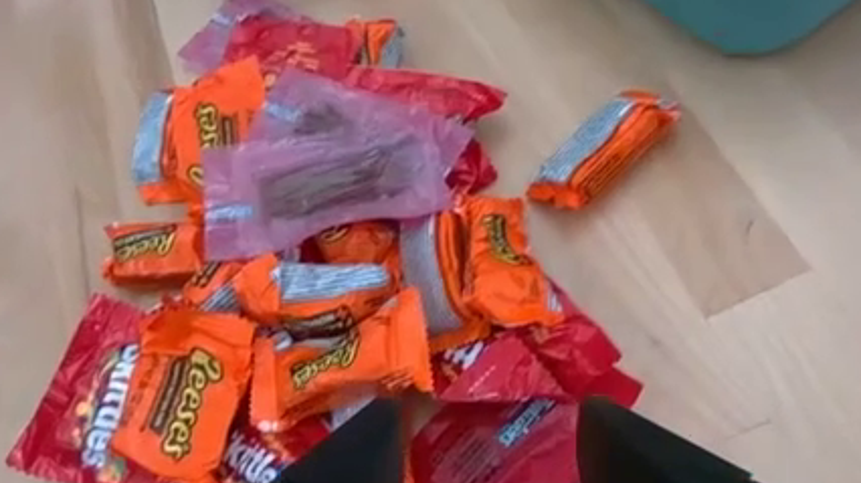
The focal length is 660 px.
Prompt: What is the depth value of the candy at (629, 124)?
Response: It's roughly 0.29 m from the lens.

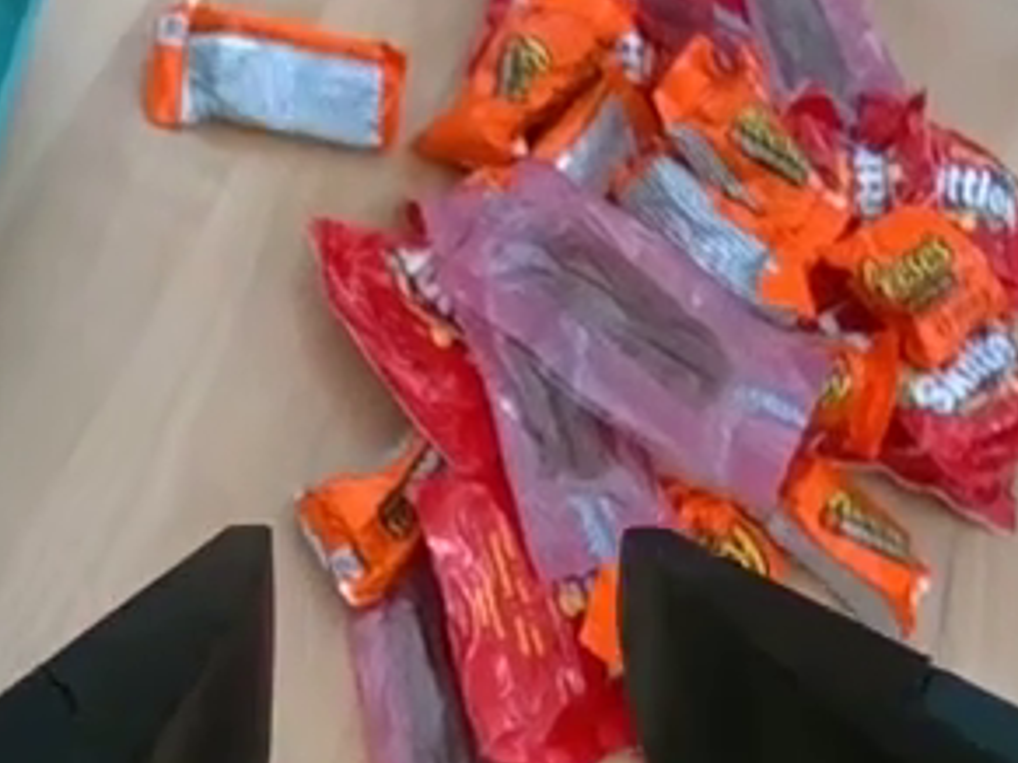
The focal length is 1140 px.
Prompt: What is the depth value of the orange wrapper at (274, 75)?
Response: It's roughly 0.33 m from the lens.

